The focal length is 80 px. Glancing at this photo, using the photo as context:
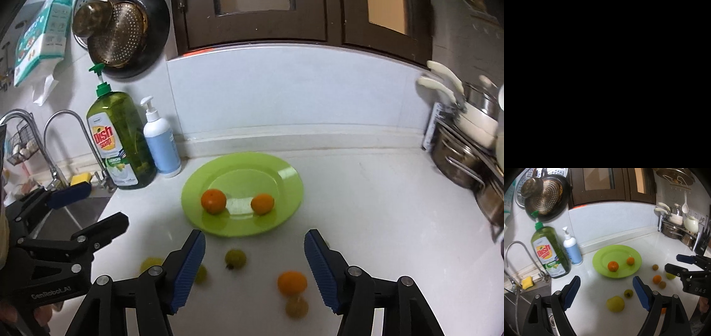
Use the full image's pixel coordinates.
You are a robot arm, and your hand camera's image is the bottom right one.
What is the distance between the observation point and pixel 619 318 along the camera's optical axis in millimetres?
172

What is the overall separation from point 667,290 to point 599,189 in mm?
603

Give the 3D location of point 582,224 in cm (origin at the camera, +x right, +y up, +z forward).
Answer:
(-11.6, 15.4, 35.7)

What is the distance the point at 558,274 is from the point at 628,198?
2.021 feet

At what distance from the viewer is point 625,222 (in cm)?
45.9

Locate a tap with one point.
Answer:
(530, 255)

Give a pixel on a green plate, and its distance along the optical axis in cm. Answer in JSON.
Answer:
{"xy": [624, 250], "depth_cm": 40.4}

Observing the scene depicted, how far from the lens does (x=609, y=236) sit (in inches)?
18.06

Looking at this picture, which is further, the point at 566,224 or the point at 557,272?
the point at 566,224

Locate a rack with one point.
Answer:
(681, 226)

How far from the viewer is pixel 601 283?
279mm

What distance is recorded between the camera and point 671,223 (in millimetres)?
463

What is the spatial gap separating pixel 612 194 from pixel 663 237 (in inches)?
20.56

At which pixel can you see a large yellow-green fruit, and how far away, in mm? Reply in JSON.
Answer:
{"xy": [615, 303], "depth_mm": 173}

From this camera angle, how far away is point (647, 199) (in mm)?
485

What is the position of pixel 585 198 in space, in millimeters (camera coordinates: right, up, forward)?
(-113, 314, 338)

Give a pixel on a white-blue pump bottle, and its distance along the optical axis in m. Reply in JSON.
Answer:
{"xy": [572, 249], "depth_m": 0.304}

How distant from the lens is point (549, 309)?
18.8 cm

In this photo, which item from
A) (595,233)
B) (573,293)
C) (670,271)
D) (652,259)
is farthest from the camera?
(595,233)

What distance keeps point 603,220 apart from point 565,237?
0.715 ft

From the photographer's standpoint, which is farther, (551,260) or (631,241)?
(631,241)

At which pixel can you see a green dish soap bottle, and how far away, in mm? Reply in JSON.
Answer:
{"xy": [548, 250], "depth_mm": 224}

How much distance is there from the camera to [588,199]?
0.348 metres
